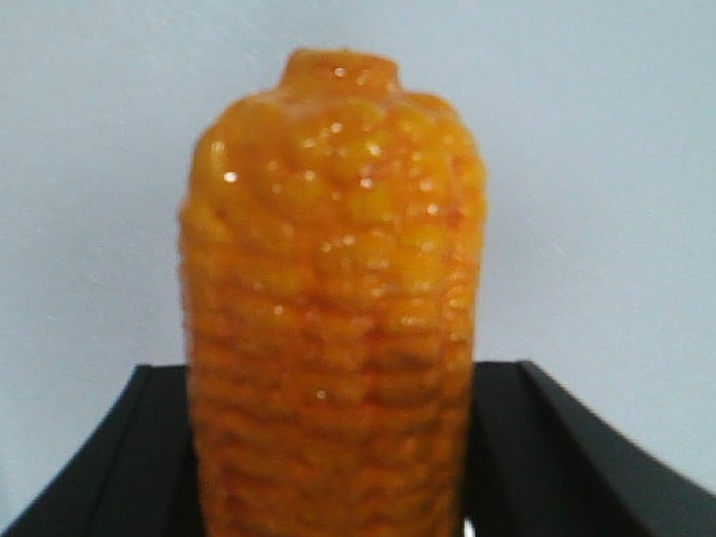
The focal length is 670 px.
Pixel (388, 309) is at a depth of 85mm.
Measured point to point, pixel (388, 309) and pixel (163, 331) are 136mm apart.
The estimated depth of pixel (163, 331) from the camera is 205mm.
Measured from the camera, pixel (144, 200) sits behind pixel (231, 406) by 117mm.
